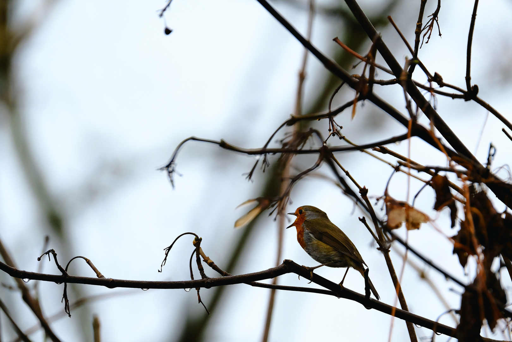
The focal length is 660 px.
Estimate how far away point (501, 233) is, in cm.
46.5
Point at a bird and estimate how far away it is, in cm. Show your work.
Pixel: (327, 242)
Endpoints: (295, 212), (378, 294)
Size in pixels = sqrt((378 - 295)**2 + (294 - 212)**2) = 117 px
True size ~ 12.8 cm
Distance = focal length * true size / size in pixels = 660 * 12.8 / 117 = 72.2 cm
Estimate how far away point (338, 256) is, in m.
0.709
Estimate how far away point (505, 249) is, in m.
0.469
